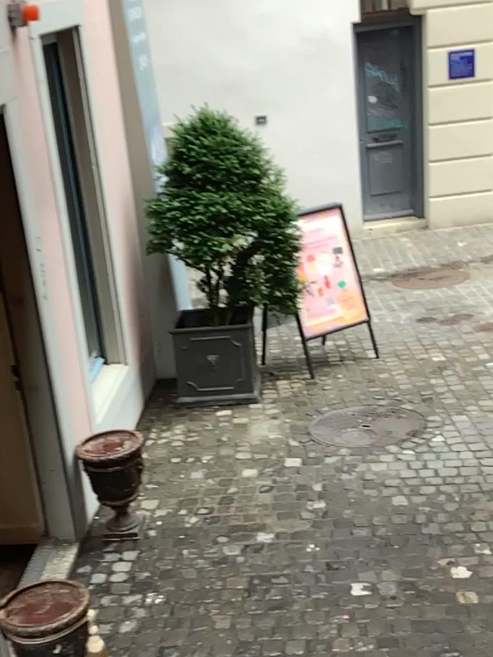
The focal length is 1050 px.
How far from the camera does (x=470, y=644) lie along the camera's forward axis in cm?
411

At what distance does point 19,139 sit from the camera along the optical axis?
4720 millimetres

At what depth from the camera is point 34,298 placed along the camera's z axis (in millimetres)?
4847

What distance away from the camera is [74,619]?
4040 mm

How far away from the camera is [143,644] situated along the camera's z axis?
4.36m
